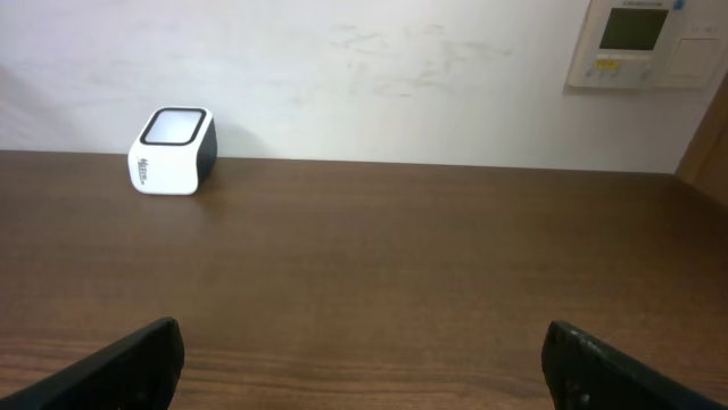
In this picture, how far from the camera is the control panel at (637, 42)? I need it in centimetres. Round it. Answer: 55
The spot at (408, 221) nearer to the lens than the spot at (603, 128)? Write 1 for yes and 0 for no. Answer: 1
How far does the white wall at (340, 68) sit from the control panel at (637, 42)? I need it in centimetres. Round it. Answer: 45
Measure the spot at (303, 107) to the spot at (408, 221), straight line. I need it in centimetres. Round it. Answer: 26
